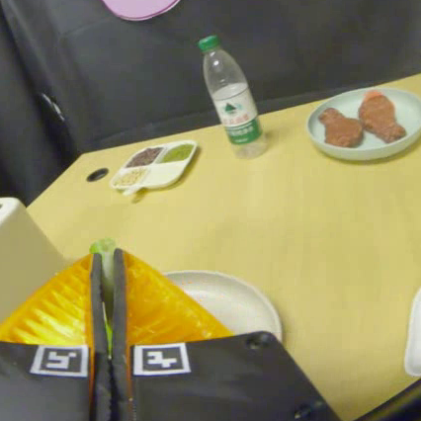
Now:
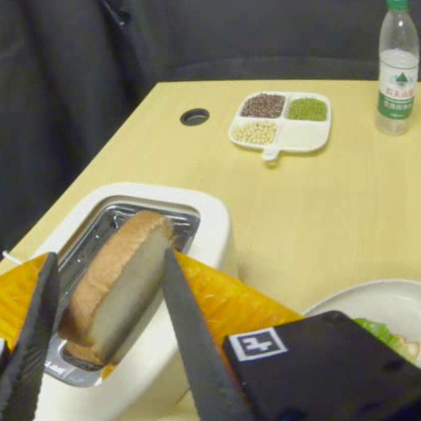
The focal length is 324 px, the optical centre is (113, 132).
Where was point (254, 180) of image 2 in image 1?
[120, 213]
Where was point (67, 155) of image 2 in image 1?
hidden
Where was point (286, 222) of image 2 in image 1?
[130, 239]
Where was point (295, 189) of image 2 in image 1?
[147, 215]
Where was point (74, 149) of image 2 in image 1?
hidden
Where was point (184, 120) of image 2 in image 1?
[89, 178]
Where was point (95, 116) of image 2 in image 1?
[36, 184]
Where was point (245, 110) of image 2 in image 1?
[130, 163]
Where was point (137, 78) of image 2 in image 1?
[72, 154]
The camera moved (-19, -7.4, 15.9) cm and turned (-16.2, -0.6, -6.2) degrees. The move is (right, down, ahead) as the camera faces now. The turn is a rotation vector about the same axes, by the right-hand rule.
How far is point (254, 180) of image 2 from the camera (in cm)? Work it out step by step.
Same point in image 1: (120, 213)
Lens distortion: too large to triangulate
Depth by eye ≈ 42.1 cm
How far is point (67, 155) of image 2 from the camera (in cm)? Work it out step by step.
Same point in image 1: hidden, so can't triangulate
Depth by eye ≈ 81.5 cm
